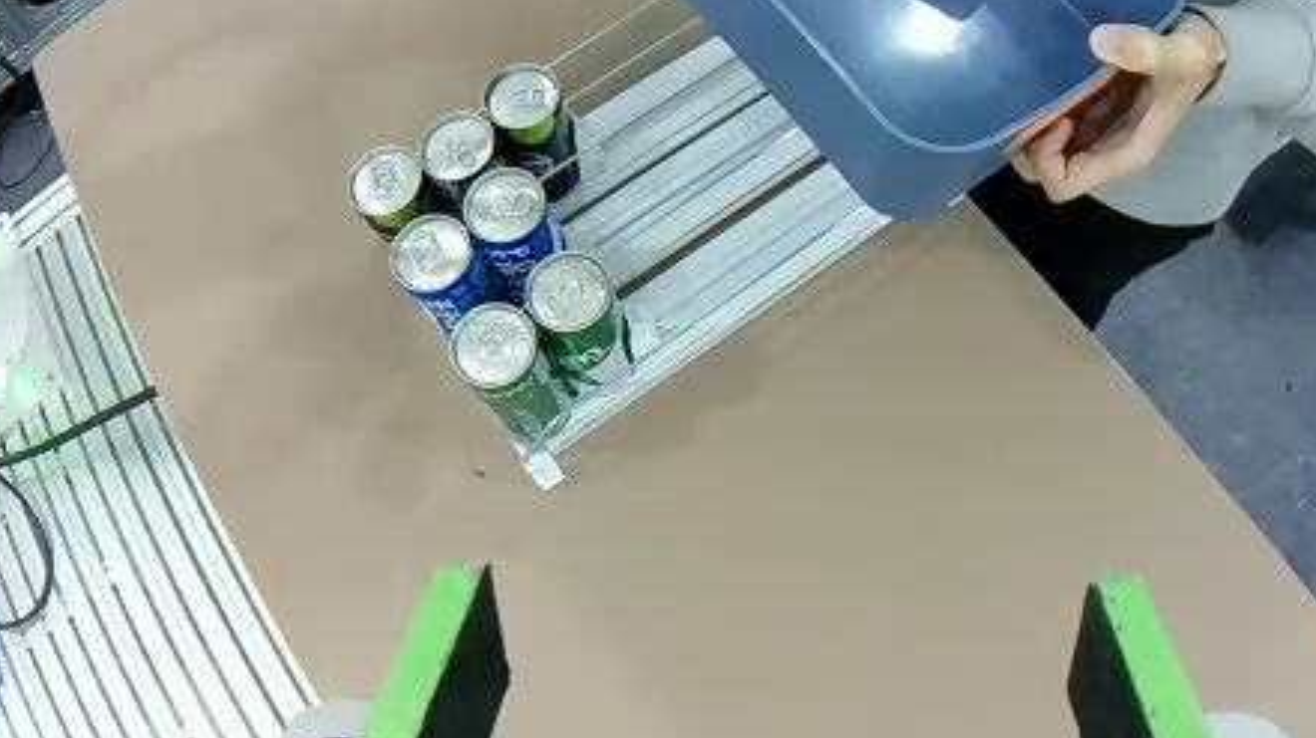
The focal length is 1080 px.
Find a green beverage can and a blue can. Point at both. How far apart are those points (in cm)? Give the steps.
Green beverage can: pixel (575, 309), depth ≈ 62.1 cm
Blue can: pixel (509, 219), depth ≈ 64.1 cm
Offset in the image plane ≈ 7.0 cm
Depth offset = 64.1 − 62.1 = 2.0 cm
Total distance = √(offset in the image plane² + depth offset²) = √(7.0² + 2.0²) = 7.3 cm
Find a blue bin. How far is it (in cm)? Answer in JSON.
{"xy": [913, 64], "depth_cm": 58.4}
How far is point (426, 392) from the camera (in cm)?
74.8
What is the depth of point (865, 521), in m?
0.714
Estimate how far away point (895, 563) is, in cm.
70.3
